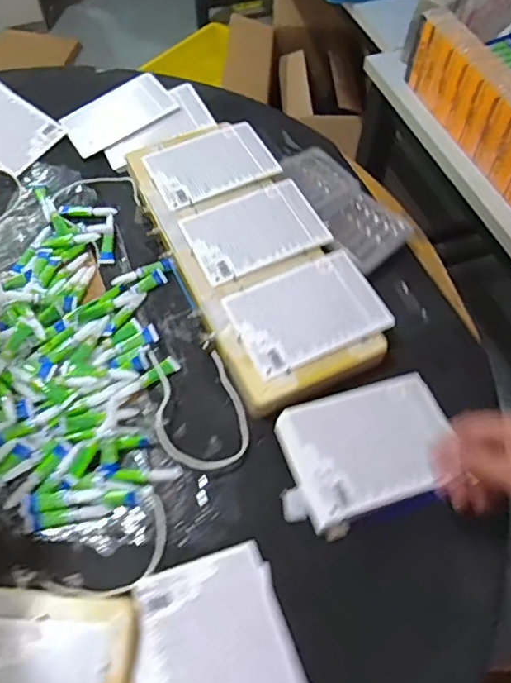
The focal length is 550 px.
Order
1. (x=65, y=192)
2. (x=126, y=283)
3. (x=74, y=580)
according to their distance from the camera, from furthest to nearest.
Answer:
(x=65, y=192)
(x=126, y=283)
(x=74, y=580)

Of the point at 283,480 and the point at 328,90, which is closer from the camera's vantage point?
the point at 283,480

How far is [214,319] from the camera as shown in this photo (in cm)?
64.2

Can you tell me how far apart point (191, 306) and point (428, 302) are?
299mm

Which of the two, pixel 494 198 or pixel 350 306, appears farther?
pixel 494 198

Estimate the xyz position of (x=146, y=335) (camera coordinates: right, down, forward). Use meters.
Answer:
(-0.129, -0.009, 0.649)

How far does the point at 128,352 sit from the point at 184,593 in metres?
0.257

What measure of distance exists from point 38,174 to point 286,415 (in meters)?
0.513

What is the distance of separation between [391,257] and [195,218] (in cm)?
26.3

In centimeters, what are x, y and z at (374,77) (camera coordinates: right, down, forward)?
(20.8, -46.3, 94.3)

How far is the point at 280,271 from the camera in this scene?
0.672 meters

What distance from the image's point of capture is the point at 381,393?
62.8 cm

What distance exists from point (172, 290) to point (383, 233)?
288 millimetres

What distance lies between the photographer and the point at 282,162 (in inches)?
31.78

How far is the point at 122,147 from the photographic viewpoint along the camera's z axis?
31.94 inches

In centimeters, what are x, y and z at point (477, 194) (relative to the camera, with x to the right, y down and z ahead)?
(31.6, -21.1, 78.9)

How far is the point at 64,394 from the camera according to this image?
1.951 feet

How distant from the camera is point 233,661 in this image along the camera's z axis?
0.495 m

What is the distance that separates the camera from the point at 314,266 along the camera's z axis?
0.675 metres

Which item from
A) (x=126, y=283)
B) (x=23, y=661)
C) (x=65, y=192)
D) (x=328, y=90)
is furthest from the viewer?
(x=328, y=90)

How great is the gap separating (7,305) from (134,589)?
33.8cm

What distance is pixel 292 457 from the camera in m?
0.589

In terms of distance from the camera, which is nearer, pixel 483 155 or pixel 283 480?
pixel 283 480
